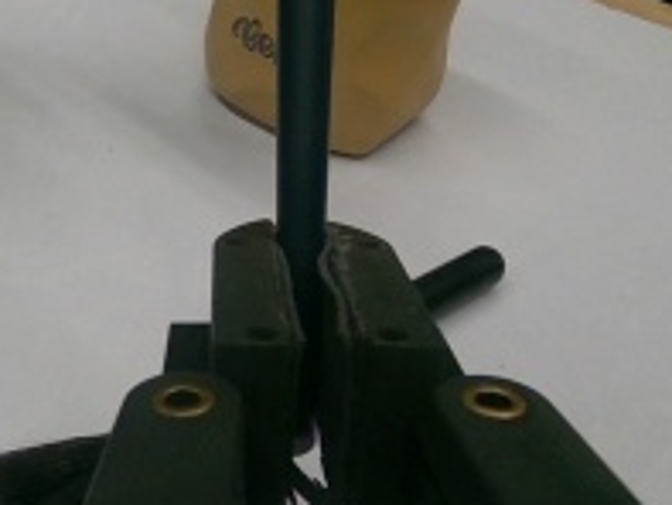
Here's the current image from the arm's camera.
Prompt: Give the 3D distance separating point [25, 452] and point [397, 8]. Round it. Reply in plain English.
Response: About 6 inches.

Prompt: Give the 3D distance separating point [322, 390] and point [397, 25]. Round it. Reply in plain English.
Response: About 6 inches.

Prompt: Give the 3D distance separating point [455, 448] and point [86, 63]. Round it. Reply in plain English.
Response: About 10 inches.

